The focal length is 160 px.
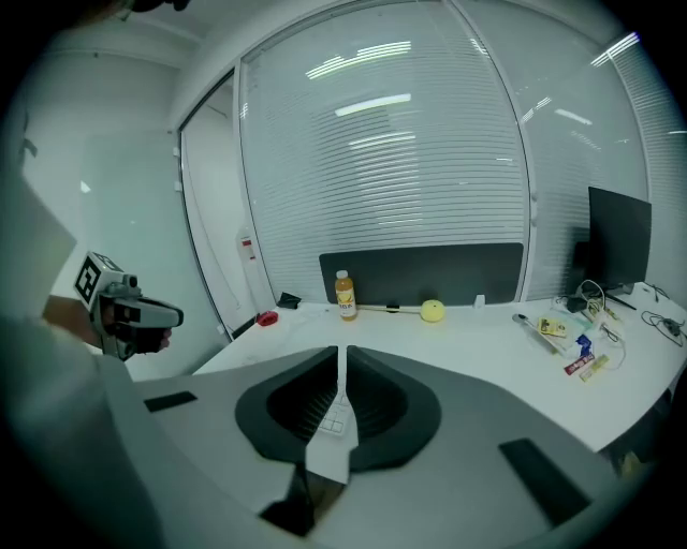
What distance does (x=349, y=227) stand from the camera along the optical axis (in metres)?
0.619

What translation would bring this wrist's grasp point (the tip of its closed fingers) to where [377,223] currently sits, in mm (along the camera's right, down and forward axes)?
(129, -228, 472)

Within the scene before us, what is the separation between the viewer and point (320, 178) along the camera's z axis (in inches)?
23.19

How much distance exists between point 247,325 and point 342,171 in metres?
2.249

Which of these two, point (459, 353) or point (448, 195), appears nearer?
point (459, 353)

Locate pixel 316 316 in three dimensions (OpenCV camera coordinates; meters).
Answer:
(-0.122, 0.201, 0.684)

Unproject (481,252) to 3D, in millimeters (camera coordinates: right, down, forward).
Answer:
(469, -63, 457)

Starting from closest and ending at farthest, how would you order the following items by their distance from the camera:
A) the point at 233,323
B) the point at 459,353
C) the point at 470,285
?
the point at 459,353
the point at 470,285
the point at 233,323

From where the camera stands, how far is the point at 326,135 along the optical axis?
521 mm

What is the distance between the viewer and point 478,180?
409 millimetres

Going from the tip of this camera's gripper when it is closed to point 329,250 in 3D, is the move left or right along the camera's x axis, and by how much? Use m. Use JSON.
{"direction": "left", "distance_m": 0.058}

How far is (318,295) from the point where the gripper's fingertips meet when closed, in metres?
0.684

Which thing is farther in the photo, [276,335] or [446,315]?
[276,335]

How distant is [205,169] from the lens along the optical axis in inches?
53.66

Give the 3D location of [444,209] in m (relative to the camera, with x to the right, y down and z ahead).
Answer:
(0.343, -0.209, 0.483)

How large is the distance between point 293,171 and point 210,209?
5.365ft

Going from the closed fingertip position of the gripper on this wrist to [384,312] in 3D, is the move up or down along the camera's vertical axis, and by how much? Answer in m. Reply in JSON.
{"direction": "down", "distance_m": 0.117}

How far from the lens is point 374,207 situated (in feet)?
1.845

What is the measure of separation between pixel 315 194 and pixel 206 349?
1.712m

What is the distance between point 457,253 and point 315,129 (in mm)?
720

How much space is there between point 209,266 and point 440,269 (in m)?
2.086

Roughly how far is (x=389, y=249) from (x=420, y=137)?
1.346 feet

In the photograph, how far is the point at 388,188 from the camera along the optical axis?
52.4cm

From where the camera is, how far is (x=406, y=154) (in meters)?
0.464

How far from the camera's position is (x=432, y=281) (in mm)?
554

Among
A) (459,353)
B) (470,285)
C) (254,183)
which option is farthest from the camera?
(254,183)
